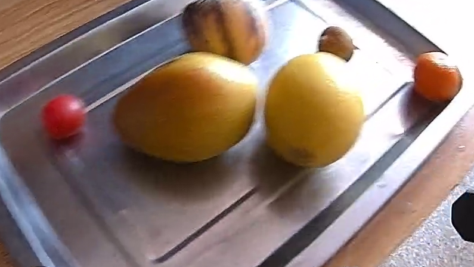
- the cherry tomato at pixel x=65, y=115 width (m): 0.025
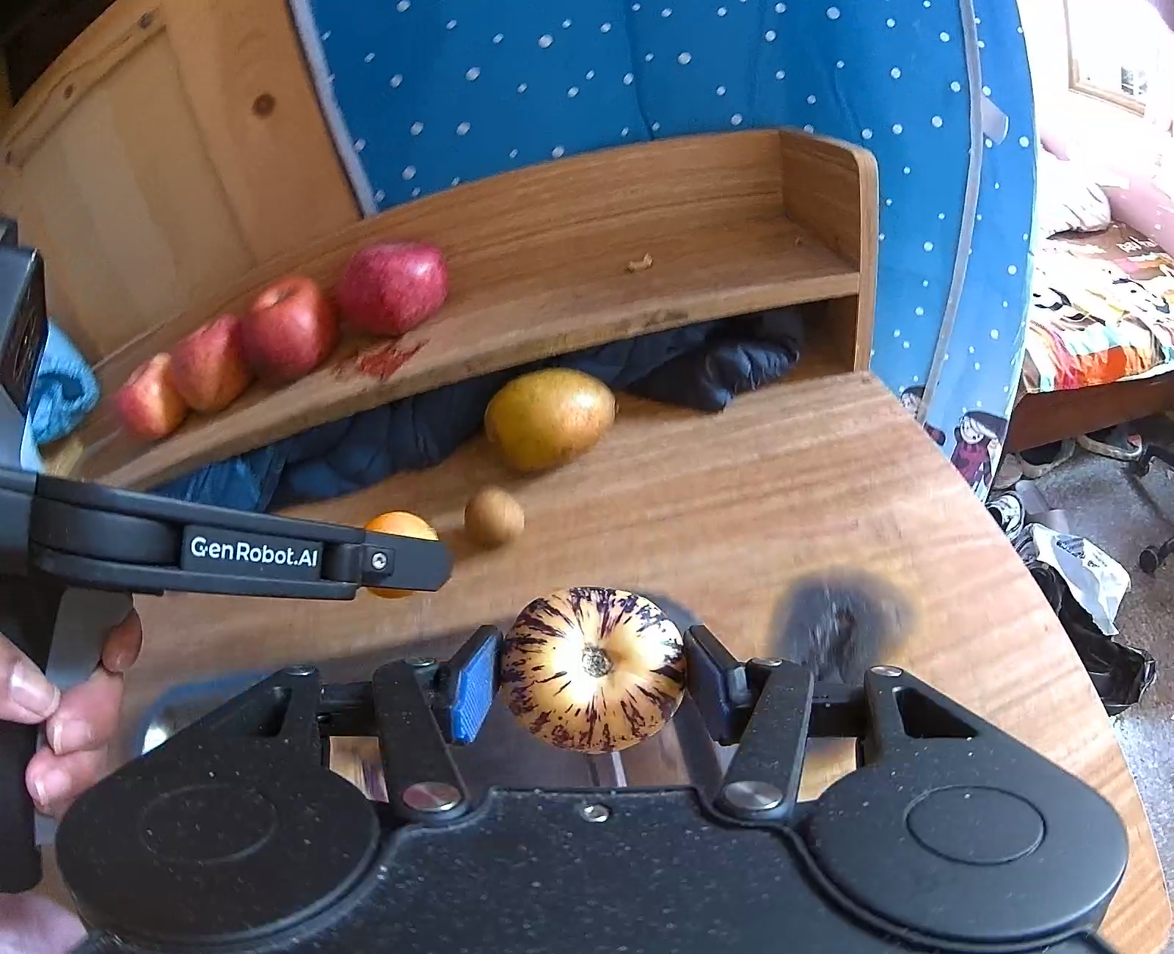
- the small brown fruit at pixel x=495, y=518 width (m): 0.030
